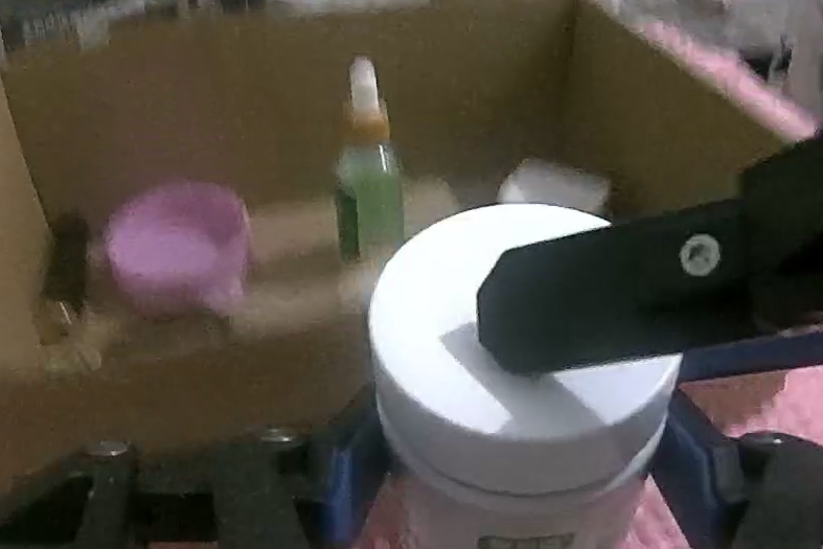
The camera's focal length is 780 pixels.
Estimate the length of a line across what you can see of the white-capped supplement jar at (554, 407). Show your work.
Physical size ≈ 4.4 cm
Edge pixels: (382, 425), (670, 395)
Apparent size = √((670 − 382)² + (425 − 395)²) = 290 px
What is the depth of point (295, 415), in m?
0.194
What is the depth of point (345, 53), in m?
0.385
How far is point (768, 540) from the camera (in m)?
0.076
